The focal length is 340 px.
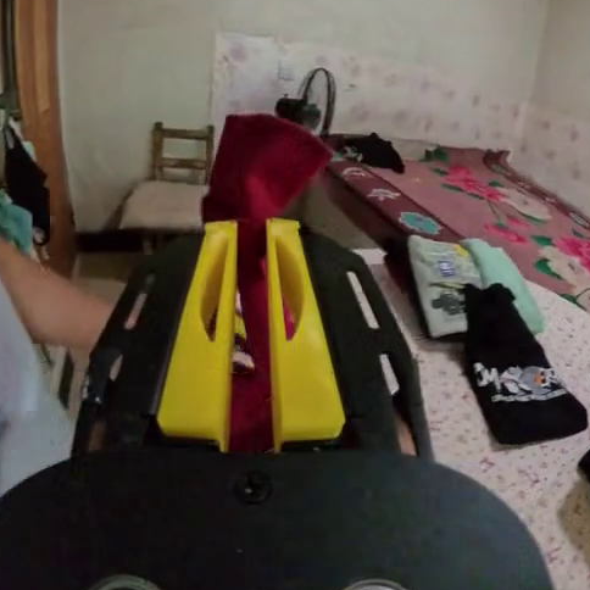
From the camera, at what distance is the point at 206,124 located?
4.761 feet

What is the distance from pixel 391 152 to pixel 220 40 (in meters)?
1.039

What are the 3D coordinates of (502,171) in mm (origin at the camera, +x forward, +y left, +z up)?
(2104, -1516, 799)

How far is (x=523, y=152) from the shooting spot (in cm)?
212.6

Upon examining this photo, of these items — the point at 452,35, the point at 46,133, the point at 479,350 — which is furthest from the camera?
the point at 452,35

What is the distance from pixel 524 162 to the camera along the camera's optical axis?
2.130m

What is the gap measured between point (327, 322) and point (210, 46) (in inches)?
63.67

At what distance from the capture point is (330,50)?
139.2 centimetres

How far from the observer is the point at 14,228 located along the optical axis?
523 millimetres

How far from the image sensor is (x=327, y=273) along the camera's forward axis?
0.312 feet

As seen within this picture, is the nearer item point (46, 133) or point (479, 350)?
point (479, 350)

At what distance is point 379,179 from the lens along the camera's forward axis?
1.489 metres

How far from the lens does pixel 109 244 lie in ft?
5.624

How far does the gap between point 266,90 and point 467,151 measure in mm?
1462

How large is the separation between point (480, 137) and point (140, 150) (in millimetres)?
2207

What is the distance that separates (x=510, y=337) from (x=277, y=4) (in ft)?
5.156

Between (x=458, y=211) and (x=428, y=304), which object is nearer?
(x=428, y=304)

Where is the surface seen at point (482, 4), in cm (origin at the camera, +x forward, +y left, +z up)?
(141.8, -123.9, 165.9)

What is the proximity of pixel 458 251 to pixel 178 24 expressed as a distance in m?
1.420

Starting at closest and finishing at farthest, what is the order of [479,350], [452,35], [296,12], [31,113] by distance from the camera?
[479,350] < [31,113] < [296,12] < [452,35]

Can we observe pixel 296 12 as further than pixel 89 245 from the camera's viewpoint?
No

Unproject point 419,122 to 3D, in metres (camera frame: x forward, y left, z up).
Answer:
(1.825, -0.789, 0.999)

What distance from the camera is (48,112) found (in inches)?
39.88
